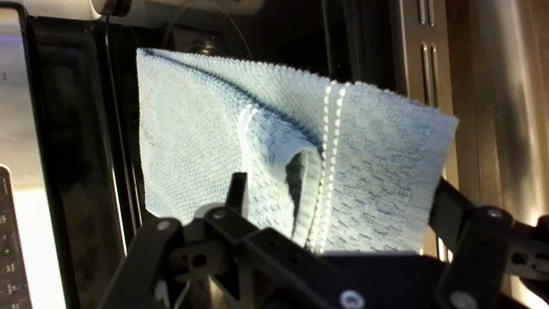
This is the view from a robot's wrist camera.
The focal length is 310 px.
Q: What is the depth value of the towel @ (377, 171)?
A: Around 6.5 inches
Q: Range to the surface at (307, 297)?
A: Around 2.9 inches
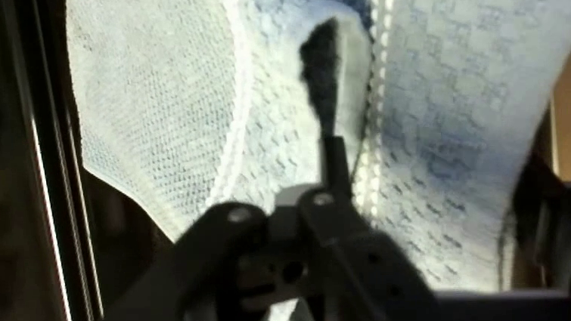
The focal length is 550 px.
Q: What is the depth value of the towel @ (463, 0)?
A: Around 5.6 inches
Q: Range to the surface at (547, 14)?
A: Around 5.2 inches
